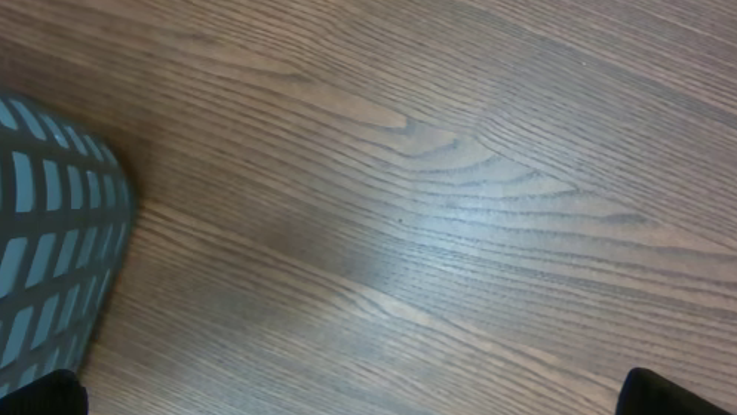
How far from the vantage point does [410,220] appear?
1.139ft

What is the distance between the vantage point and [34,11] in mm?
328

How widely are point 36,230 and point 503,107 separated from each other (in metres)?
0.294

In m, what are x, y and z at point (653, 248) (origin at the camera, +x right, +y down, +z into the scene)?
(0.206, 0.030, 0.360)

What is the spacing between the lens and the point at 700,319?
1.190 ft

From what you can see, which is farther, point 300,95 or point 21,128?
point 300,95

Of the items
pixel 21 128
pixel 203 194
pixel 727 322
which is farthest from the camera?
pixel 727 322

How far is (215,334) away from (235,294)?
0.108ft

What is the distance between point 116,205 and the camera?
278 millimetres

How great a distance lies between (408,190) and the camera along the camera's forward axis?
0.347 metres

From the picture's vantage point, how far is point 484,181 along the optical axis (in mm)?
351

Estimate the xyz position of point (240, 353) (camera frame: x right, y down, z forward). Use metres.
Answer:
(-0.093, 0.106, 0.340)

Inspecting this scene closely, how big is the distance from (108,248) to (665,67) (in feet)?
1.300

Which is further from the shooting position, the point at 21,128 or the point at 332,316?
the point at 332,316

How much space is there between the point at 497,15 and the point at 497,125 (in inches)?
3.02

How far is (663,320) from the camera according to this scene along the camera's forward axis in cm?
36.1

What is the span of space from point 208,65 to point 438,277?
22.2cm

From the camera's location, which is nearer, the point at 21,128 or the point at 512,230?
the point at 21,128

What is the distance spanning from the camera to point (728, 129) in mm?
362

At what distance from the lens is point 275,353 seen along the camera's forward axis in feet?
1.122

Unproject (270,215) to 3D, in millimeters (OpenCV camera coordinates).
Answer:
(-70, 6, 341)

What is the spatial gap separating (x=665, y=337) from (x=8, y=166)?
0.413 meters

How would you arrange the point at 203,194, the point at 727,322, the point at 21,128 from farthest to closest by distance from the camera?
the point at 727,322 → the point at 203,194 → the point at 21,128
